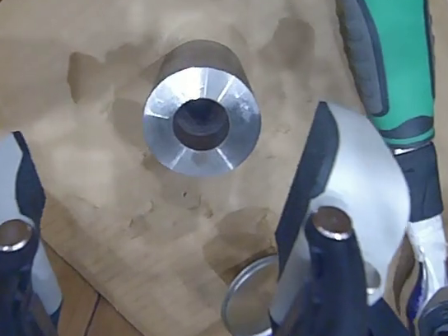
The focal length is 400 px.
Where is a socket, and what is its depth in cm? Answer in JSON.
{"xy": [201, 118], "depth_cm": 13.9}
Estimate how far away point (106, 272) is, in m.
0.213
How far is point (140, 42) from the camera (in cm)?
17.1
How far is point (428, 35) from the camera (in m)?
0.142
